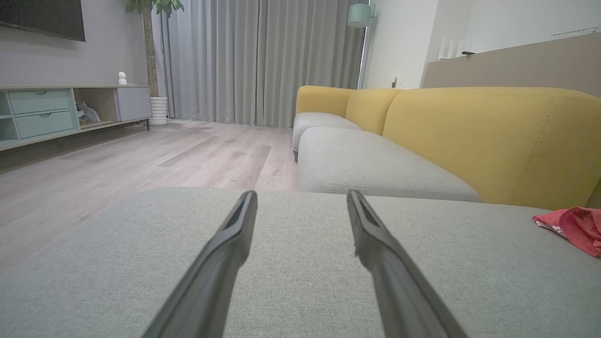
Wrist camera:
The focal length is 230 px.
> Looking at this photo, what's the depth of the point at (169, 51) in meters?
3.23m.
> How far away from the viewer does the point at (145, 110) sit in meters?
2.46m.
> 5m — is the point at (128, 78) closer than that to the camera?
Yes.
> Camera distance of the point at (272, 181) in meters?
1.50m.
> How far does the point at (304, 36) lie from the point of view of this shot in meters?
3.24m.
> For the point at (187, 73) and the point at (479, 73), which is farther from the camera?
The point at (187, 73).
